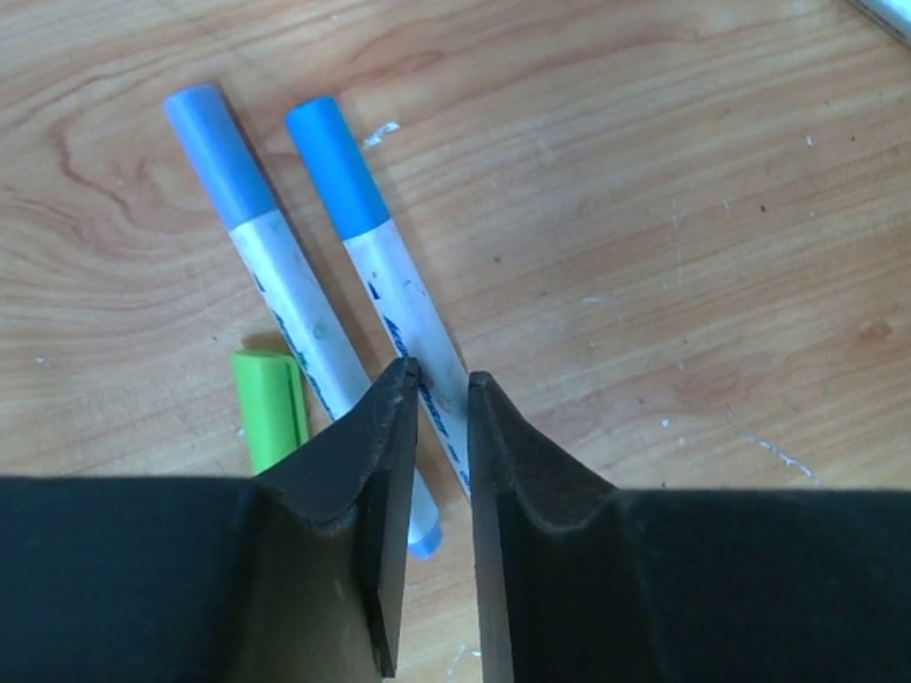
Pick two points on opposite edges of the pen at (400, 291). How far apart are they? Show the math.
Actual span ≈ 1.3 cm
Endpoints: (374, 305), (422, 281)
Span in pixels = √((422 − 374)² + (305 − 281)²) = 54 px
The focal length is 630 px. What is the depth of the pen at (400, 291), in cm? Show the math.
Distance from the camera = focal length × actual span ÷ span in pixels = 630 × 1.3 ÷ 54 = 15.2 cm
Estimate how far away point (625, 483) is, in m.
0.171
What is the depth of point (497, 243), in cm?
15.6
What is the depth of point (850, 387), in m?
0.174
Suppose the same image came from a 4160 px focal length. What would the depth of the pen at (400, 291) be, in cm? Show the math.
Distance from the camera = focal length × actual span ÷ span in pixels = 4160 × 1.3 ÷ 54 = 100.1 cm
